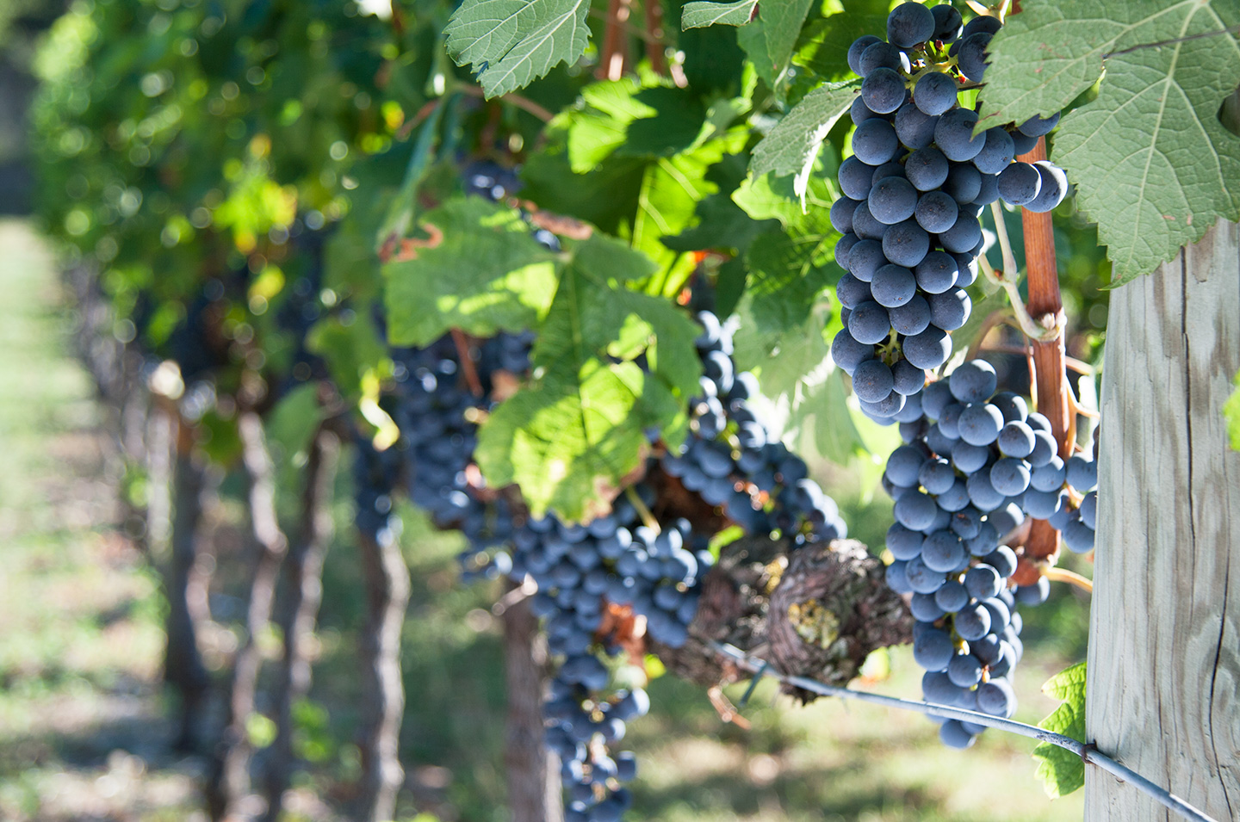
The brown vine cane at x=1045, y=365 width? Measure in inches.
Something like 0.4in.
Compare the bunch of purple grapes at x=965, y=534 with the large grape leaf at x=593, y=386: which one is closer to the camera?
The bunch of purple grapes, it seems.
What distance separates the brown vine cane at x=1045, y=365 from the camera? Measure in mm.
Roughly 401mm.
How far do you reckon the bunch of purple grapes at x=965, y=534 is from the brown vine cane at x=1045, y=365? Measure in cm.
5.9cm or so.
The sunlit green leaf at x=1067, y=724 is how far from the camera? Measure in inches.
Somewhere near 16.5in.
